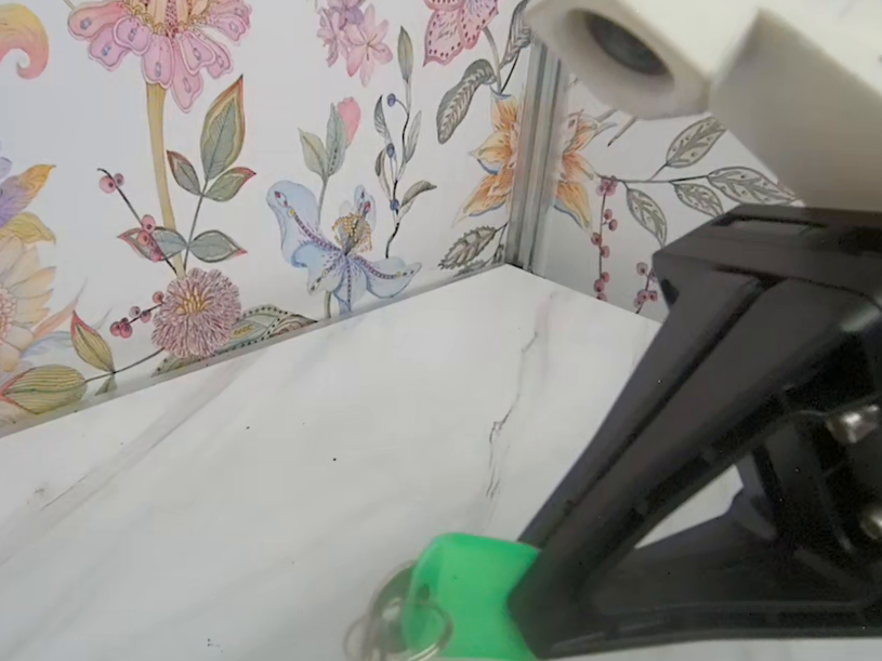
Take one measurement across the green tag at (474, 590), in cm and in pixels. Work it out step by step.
Real size ≈ 2.3 cm
Opposite edges: (469, 658), (479, 536)
Size in the image = √((479 - 469)² + (658 - 536)²) = 122 px
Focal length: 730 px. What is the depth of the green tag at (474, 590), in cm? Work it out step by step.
Distance = focal length · real size / size in the image = 730 · 2.3 / 122 = 13.8 cm
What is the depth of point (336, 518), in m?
0.474
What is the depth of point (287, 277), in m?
0.726
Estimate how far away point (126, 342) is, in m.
0.631
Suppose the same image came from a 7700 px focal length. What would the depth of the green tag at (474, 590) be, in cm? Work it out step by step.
Distance = focal length · real size / size in the image = 7700 · 2.3 / 122 = 145.2 cm
